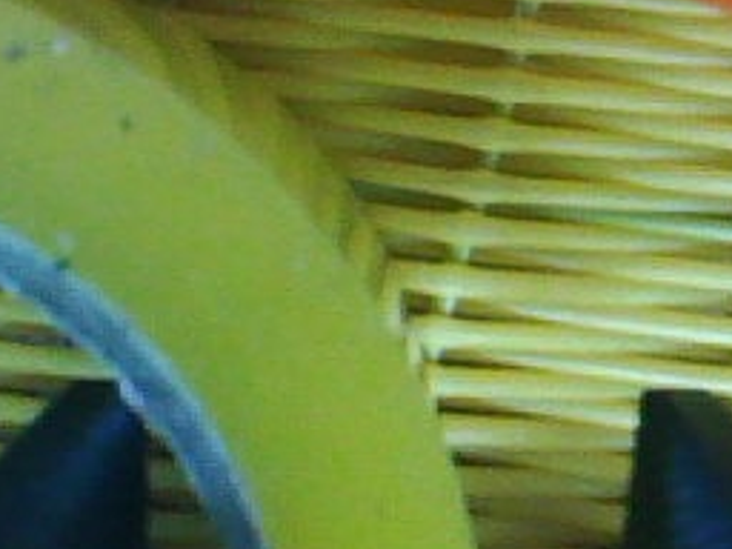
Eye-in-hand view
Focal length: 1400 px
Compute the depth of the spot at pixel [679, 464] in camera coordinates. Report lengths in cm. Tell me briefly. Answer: Around 11.8 cm.
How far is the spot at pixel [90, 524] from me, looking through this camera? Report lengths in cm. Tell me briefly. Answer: 11.4 cm from the camera.
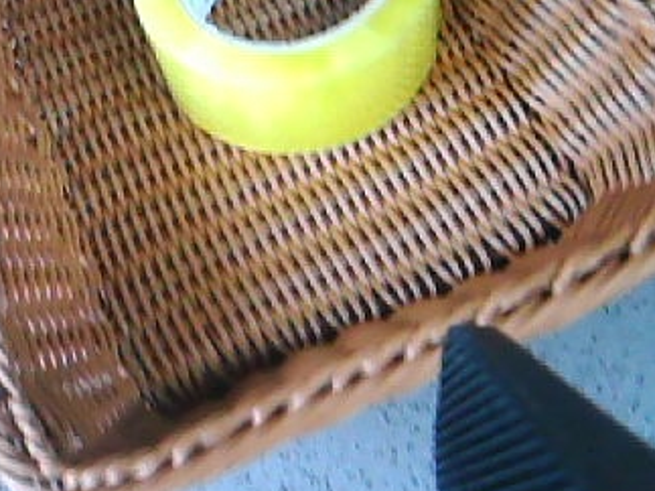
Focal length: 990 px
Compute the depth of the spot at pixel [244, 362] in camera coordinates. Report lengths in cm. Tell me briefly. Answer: Around 33.6 cm.
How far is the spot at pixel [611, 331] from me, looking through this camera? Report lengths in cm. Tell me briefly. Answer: 34.3 cm from the camera.
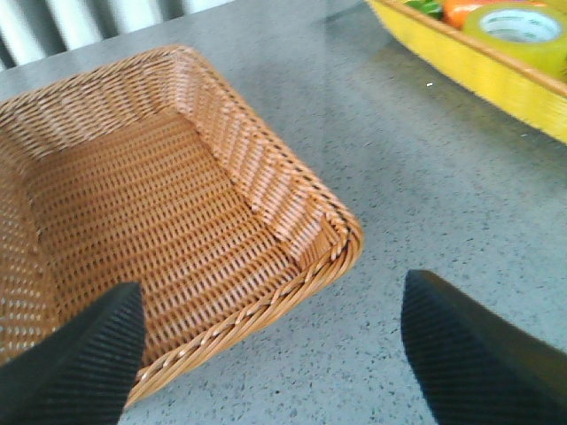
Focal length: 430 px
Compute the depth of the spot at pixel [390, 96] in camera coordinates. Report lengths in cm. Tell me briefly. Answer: Around 48.3 cm.
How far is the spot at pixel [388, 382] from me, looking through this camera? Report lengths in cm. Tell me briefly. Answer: 28.0 cm from the camera.
